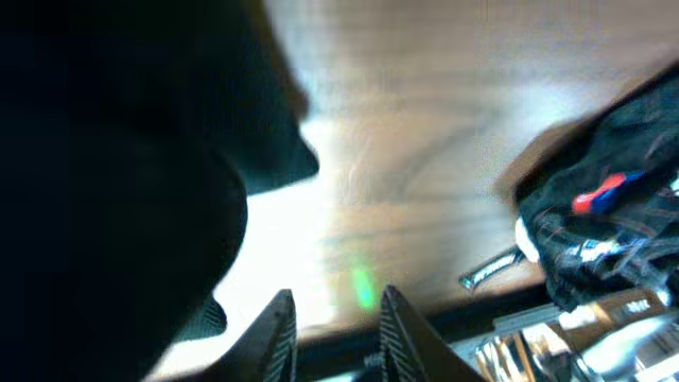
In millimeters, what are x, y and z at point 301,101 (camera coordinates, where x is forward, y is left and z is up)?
(117, 12, 30)

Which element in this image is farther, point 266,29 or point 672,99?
point 672,99

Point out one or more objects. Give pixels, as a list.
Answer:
- black garment [117,169]

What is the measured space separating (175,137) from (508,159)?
150mm

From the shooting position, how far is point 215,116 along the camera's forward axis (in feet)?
0.36

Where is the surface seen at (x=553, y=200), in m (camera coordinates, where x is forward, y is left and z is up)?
(0.194, -0.123, -0.006)

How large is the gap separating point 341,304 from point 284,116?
159 mm

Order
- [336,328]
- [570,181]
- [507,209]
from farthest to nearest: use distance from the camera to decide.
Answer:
[336,328]
[507,209]
[570,181]

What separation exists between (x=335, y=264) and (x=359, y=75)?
0.12m

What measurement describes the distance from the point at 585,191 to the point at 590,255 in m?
0.06

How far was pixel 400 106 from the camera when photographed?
0.13m

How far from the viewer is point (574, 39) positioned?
0.421ft

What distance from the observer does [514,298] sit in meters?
0.32

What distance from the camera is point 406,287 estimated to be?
24.5cm

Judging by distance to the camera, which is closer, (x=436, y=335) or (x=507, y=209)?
(x=436, y=335)

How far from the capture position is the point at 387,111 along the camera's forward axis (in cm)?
13.0

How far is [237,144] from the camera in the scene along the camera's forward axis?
12.1 centimetres

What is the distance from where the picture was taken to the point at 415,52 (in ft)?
0.38
